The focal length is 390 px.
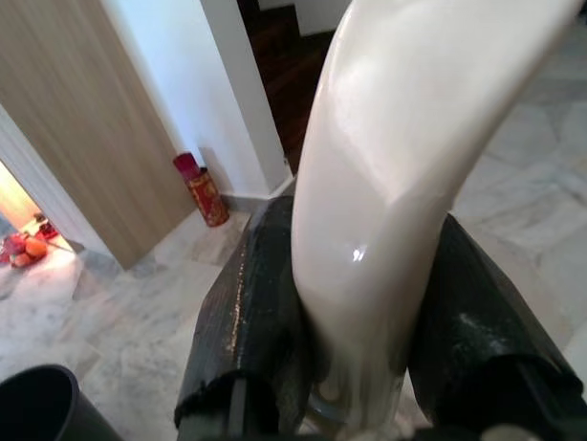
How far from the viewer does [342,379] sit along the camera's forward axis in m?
0.07

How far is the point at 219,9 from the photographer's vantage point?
3.603ft

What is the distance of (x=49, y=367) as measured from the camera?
2.857 feet

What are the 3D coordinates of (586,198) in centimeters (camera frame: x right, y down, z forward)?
(86.0, -6.4, 112.2)

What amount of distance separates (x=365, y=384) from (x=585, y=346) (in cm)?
103.4

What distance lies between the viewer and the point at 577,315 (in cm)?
89.2

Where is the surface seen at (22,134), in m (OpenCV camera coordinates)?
(-0.795, -0.252, 1.147)

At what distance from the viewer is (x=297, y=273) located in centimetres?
6.3

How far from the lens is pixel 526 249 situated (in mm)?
1041

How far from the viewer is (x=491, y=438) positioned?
0.08 m

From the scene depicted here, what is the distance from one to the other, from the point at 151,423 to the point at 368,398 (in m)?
1.07

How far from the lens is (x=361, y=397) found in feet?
0.23
